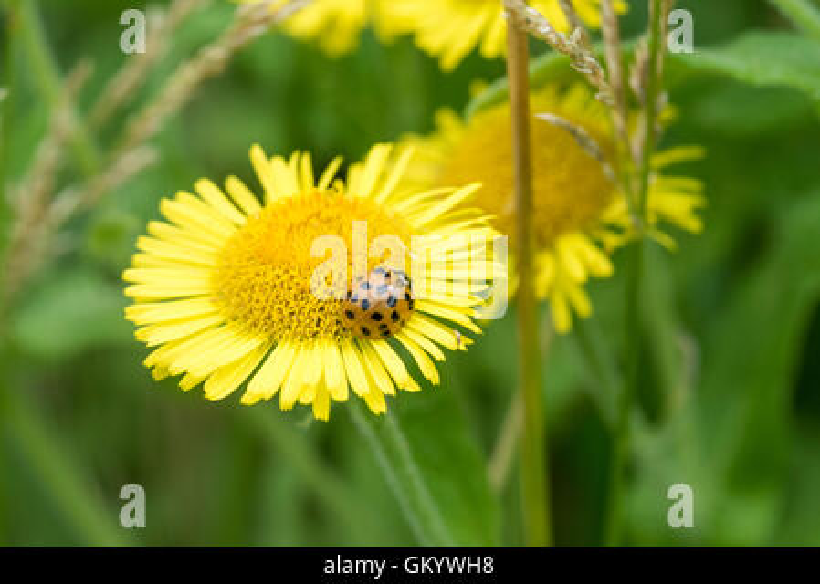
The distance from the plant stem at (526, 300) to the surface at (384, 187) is two centimetres.
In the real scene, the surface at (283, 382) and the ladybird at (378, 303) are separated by one centimetre, point to point.
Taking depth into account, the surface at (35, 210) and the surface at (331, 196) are four centimetres apart.
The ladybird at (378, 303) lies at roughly thirteen centimetres from the camera.
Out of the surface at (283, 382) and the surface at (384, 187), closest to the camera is the surface at (283, 382).
